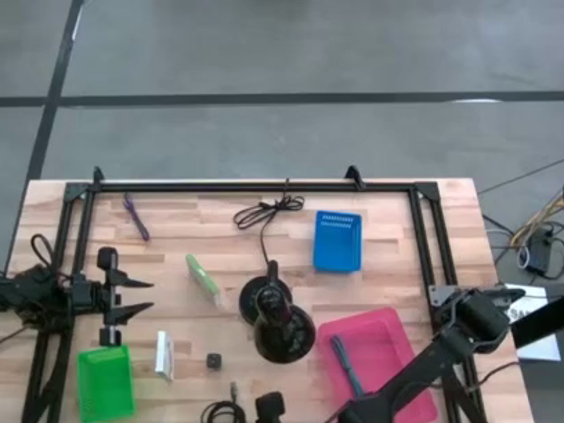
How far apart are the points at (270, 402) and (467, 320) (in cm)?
34.2
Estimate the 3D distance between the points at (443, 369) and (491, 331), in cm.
10.2
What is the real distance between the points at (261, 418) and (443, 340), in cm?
31.7
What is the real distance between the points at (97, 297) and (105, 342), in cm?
8.3
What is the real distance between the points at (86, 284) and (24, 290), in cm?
10.5
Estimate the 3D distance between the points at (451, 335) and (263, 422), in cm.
33.7
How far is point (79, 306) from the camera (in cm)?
75.6
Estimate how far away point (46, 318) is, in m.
0.910
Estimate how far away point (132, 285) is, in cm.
82.2
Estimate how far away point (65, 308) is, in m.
0.821
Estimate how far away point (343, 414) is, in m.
0.659
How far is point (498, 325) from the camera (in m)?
0.651
